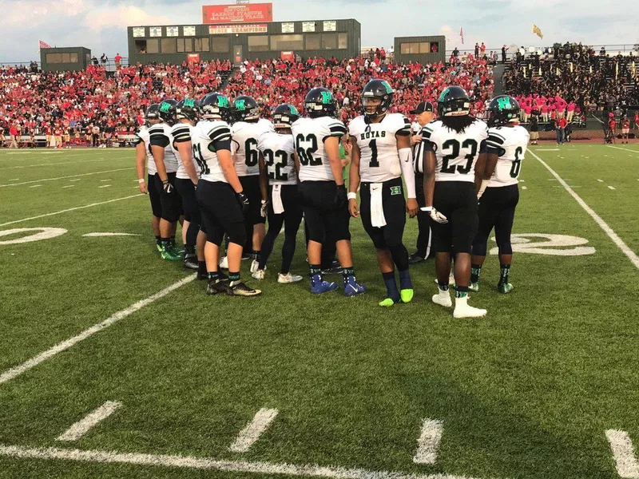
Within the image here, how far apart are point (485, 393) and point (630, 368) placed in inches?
40.7

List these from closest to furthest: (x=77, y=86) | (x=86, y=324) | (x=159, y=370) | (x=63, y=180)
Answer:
(x=159, y=370) → (x=86, y=324) → (x=63, y=180) → (x=77, y=86)

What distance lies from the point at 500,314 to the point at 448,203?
99cm

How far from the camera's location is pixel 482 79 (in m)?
40.7

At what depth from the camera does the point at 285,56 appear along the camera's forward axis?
5106 centimetres

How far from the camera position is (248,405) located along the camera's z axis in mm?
3590

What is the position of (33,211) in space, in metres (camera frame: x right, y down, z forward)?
(-5.10, -0.49, 11.69)

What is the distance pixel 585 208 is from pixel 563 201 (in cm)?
107

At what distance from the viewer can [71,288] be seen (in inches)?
246

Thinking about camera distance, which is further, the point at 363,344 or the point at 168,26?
the point at 168,26

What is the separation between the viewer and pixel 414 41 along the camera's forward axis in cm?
4822

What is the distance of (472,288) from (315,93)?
2257 millimetres

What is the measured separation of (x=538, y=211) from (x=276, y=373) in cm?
790

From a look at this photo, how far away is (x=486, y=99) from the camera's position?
1501 inches

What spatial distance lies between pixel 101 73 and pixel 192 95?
1013 cm

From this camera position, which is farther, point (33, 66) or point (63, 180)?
point (33, 66)

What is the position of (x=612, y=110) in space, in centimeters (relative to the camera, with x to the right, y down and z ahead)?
(1513, -667, 3384)

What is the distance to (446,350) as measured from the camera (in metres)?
4.42

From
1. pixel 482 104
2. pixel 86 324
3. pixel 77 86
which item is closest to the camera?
pixel 86 324

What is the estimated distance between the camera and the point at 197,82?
4759cm

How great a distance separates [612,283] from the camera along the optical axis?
602 centimetres

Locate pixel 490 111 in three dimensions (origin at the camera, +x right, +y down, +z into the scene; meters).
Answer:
(1.49, -1.12, 5.71)

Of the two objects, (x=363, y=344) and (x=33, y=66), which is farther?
(x=33, y=66)
